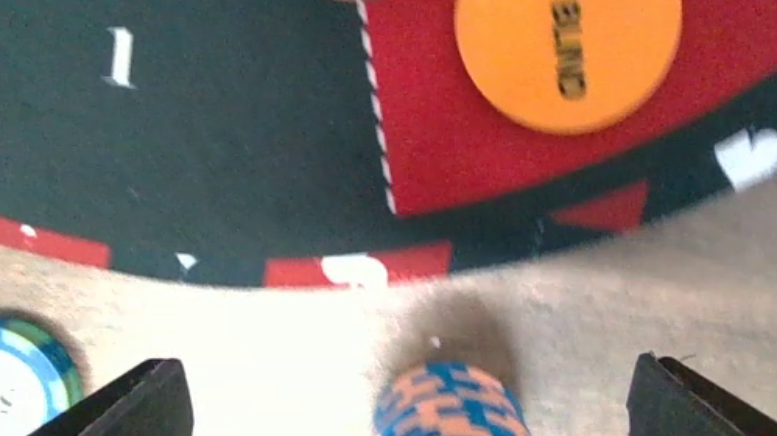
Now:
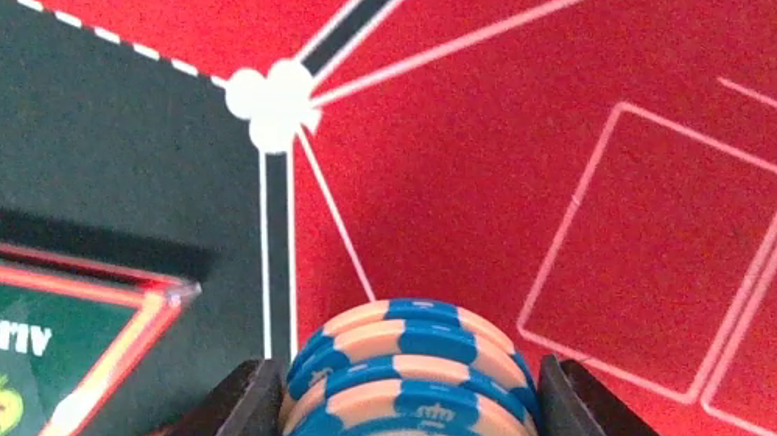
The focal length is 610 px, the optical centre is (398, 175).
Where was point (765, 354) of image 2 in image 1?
out of view
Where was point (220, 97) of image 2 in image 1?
out of view
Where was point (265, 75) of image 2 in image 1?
out of view
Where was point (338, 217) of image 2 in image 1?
out of view
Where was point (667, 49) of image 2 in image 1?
out of view
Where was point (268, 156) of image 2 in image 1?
out of view
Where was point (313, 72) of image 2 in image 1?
out of view
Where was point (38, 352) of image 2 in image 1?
out of view
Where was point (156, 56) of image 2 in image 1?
out of view
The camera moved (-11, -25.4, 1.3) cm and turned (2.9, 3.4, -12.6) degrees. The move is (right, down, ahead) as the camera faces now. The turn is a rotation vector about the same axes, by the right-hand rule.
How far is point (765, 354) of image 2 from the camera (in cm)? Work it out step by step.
Match in image 1: out of view, so can't triangulate
Depth by eye ≈ 11.0 cm
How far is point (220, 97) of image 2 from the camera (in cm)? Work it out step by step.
Match in image 1: out of view, so can't triangulate
Depth by eye ≈ 10.9 cm
